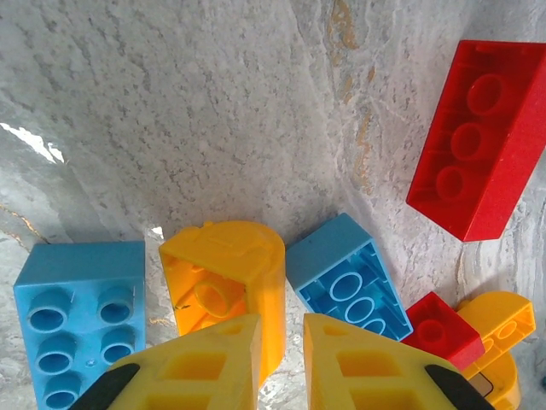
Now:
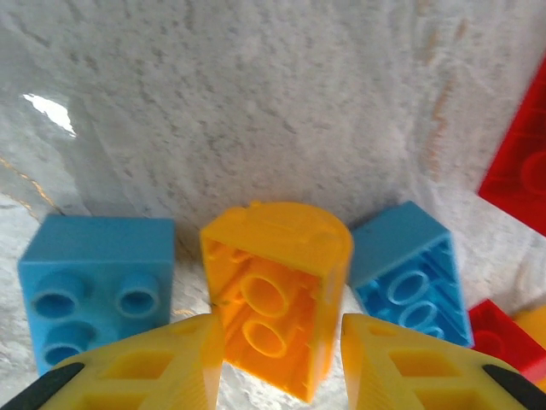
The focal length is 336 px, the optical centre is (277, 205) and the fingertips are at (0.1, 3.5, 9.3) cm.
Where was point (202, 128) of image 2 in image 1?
[163, 165]
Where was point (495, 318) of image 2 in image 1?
[438, 308]
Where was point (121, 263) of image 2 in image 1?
[101, 281]
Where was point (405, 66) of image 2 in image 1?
[329, 105]
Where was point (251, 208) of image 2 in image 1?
[203, 228]
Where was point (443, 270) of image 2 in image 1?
[377, 269]
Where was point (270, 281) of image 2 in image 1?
[215, 288]
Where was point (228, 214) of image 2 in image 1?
[182, 234]
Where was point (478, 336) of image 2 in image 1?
[423, 324]
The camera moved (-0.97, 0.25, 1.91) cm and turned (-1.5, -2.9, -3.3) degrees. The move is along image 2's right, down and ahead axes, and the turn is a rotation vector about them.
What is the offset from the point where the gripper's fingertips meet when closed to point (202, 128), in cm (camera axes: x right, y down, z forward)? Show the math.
Match in image 1: (163, 165)
Lens distortion: small
Corrected for the turn = (163, 165) rotated by (1.5, 2.9, 3.3) degrees = (184, 151)
Parallax in y = 151 − 128 = 23 px
Pixels from centre = 151 − 205 = -54 px
Depth = (focal length × move down − pixels from centre × move ahead) ÷ parallax = (336 × 0.25 − (-54) × 1.91) ÷ 23 = (84 − (-103.14)) ÷ 23 = 187.14 ÷ 23 = 8.1 cm
Right of the camera = (x − centre x) × depth ÷ focal length = (202 − 277) × 8.1 ÷ 336 = -1.8 cm
Down from the camera = (y − centre y) × depth ÷ focal length = (128 − 205) × 8.1 ÷ 336 = -1.9 cm
Offset = (right, down, depth) − fingertips = (-1.8, -1.9, 8.1) − (0.1, 3.5, 9.3) = (-1.9, -5.4, -1.2) cm
Between the fingers? no
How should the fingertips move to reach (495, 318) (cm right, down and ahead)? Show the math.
Match in image 1: (438, 308)
Lens distortion: small
Corrected for the turn = (438, 308) rotated by (1.5, 2.9, 3.3) degrees = (452, 311)
Parallax in x = 452 − 495 = -43 px
Pixels from centre = 452 − 277 = 175 px
Depth = (focal length × move right − pixels from centre × move ahead) ÷ parallax = (336 × (-0.97) − 175 × 1.91) ÷ (-43) = (-325.92 − 334.25) ÷ (-43) = -660.17 ÷ (-43) = 15.4 cm
Right of the camera ≈ 10.2 cm
Down from the camera ≈ 5.2 cm
Offset = (right, down, depth) − fingertips = (10.2, 5.2, 15.4) − (0.1, 3.5, 9.3) = (10.1, 1.7, 6.1) cm
Between the fingers? no
